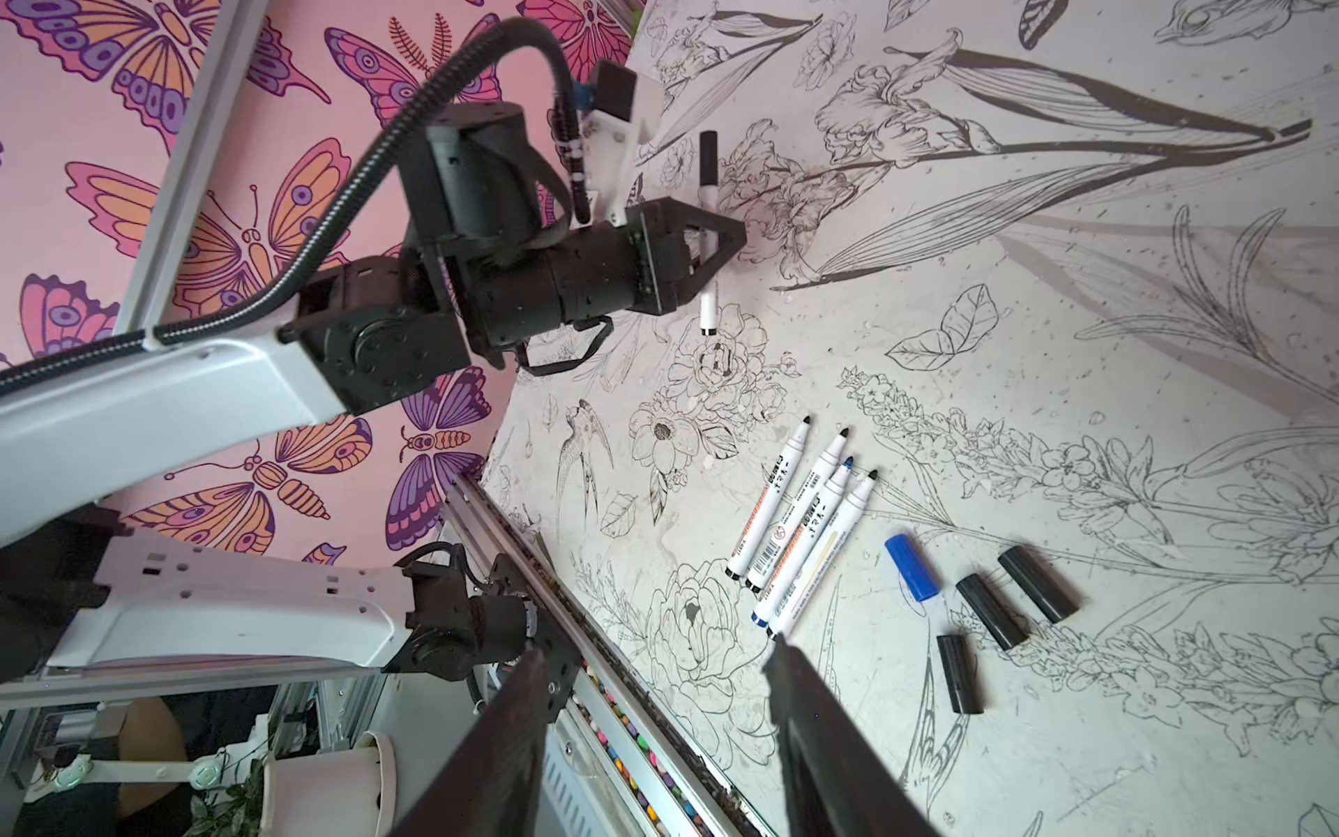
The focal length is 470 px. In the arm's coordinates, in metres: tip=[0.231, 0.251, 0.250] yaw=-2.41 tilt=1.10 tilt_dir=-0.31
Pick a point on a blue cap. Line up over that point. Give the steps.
Blue cap: at (923, 585)
Where the gripper would land: (962, 641)
Offset right in the image ≈ -0.012 m
Offset up in the image ≈ 0.027 m
Image right, in the arm's axes = (cos(yaw), sin(yaw)) = (cos(-2.41), sin(-2.41)) = (-0.744, -0.668)
Image up, in the arm's axes = (-sin(yaw), cos(yaw)) = (0.668, -0.744)
Move = offset right × image right + offset up × image up = -0.012 × (-0.744, -0.668) + 0.027 × (0.668, -0.744) = (0.027, -0.012) m
Target = tip + move = (0.231, 0.251) + (0.027, -0.012) = (0.258, 0.239) m
Distance to move = √(0.027² + (-0.012)²) = 0.030 m
Lined up before moving (within 0.02 m)? 0.030 ≥ 0.02, so no
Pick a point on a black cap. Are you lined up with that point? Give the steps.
Black cap: at (1020, 565)
Where the gripper would land: (962, 641)
Offset right in the image ≈ 0.034 m
Offset up in the image ≈ 0.034 m
Image right, in the arm's axes = (cos(yaw), sin(yaw)) = (cos(-2.41), sin(-2.41)) = (-0.744, -0.668)
Image up, in the arm's axes = (-sin(yaw), cos(yaw)) = (0.668, -0.744)
Move = offset right × image right + offset up × image up = 0.034 × (-0.744, -0.668) + 0.034 × (0.668, -0.744) = (-0.003, -0.048) m
Target = tip + move = (0.231, 0.251) + (-0.003, -0.048) = (0.228, 0.203) m
Distance to move = √((-0.003)² + (-0.048)²) = 0.048 m
Lined up (within 0.02 m)? 0.048 ≥ 0.02, so no
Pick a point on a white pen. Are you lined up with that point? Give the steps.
White pen: at (783, 469)
Where the gripper would land: (962, 641)
Offset right in the image ≈ -0.087 m
Offset up in the image ≈ 0.105 m
Image right, in the arm's axes = (cos(yaw), sin(yaw)) = (cos(-2.41), sin(-2.41)) = (-0.744, -0.668)
Image up, in the arm's axes = (-sin(yaw), cos(yaw)) = (0.668, -0.744)
Move = offset right × image right + offset up × image up = -0.087 × (-0.744, -0.668) + 0.105 × (0.668, -0.744) = (0.135, -0.020) m
Target = tip + move = (0.231, 0.251) + (0.135, -0.020) = (0.366, 0.231) m
Distance to move = √(0.135² + (-0.020)²) = 0.136 m
Lined up (within 0.02 m)? 0.136 ≥ 0.02, so no
